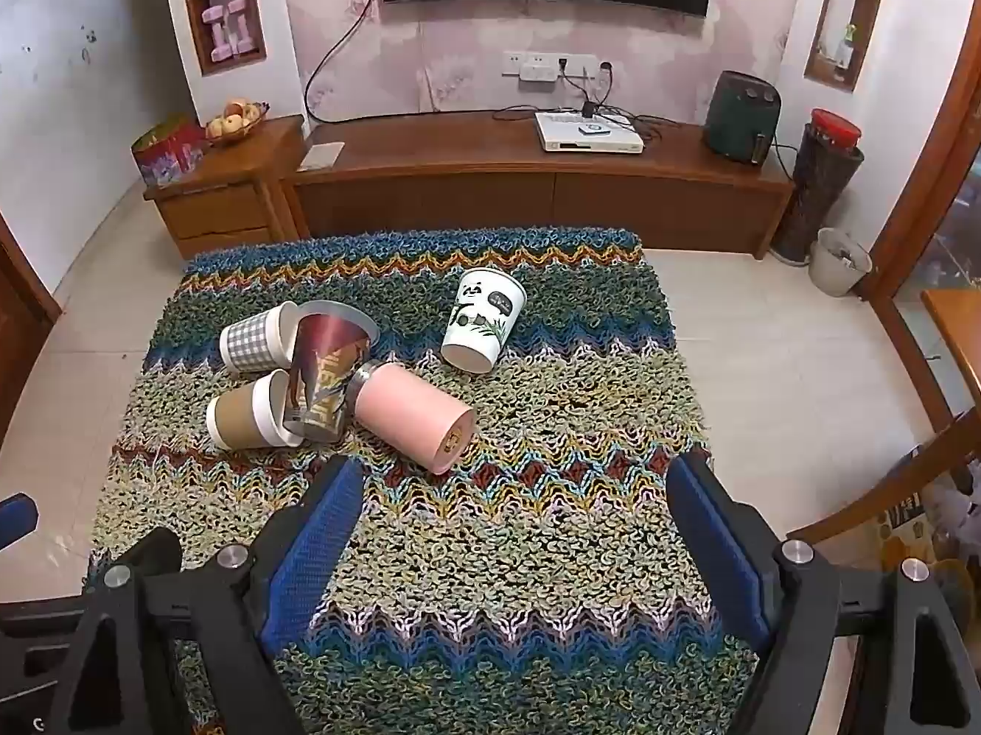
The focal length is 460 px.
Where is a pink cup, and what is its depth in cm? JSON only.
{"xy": [405, 410], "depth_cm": 35.7}
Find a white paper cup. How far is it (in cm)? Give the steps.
Location: (491, 300)
Edges: (456, 367), (502, 271)
Span in pixels = √((502 - 456)² + (367 - 271)²) = 106 px
Physical span ≈ 10.3 cm
Distance from the camera = focal length · physical span / span in pixels = 460 · 10.3 / 106 = 44.7 cm
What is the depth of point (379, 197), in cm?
134.5
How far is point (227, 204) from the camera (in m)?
1.159
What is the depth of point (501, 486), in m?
0.379
